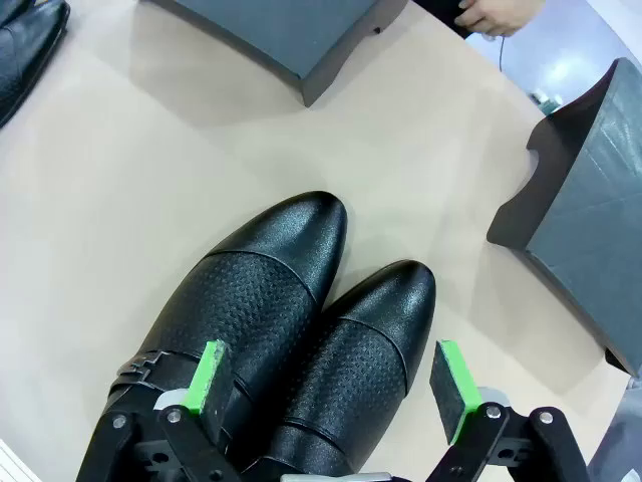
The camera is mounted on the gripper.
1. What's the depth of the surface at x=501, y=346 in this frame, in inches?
I'd estimate 11.2 in.
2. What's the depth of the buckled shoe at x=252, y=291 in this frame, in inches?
I'd estimate 8.0 in.
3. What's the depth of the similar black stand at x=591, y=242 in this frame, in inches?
I'd estimate 9.3 in.
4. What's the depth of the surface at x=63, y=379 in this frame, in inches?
I'd estimate 8.6 in.
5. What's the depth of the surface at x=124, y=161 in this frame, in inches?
I'd estimate 9.9 in.
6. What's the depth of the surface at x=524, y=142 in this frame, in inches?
I'd estimate 12.6 in.
